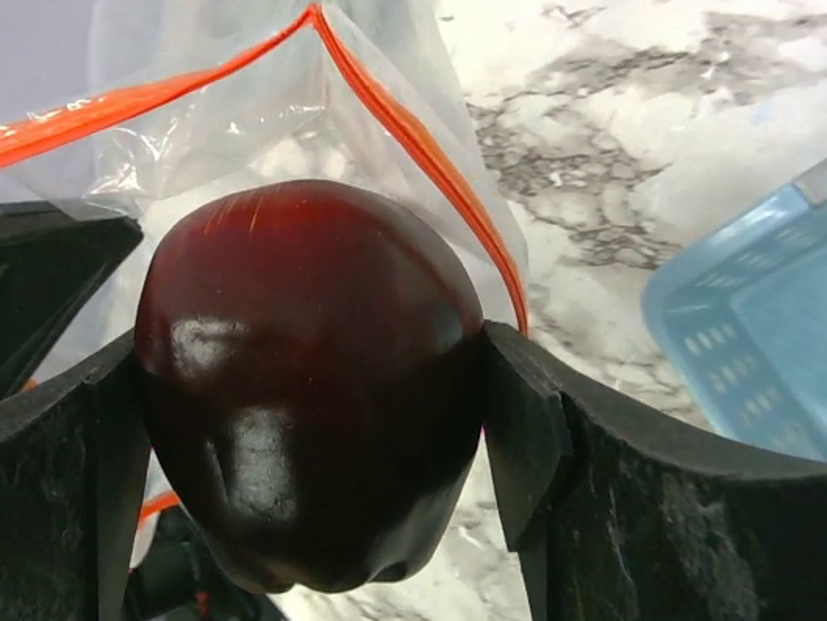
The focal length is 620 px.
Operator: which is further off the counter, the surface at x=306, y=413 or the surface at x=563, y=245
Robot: surface at x=306, y=413
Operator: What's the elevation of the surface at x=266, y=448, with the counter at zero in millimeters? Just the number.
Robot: 257
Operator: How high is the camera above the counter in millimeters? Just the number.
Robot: 323
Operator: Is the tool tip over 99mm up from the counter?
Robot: yep
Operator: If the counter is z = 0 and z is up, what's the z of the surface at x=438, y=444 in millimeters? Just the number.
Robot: 228
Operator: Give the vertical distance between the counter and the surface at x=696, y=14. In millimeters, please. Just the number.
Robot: 0
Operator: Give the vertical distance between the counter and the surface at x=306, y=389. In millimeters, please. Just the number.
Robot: 253
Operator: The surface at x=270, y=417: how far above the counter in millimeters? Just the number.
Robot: 257
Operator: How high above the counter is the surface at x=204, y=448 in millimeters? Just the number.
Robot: 262
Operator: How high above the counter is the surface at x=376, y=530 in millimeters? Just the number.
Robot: 240
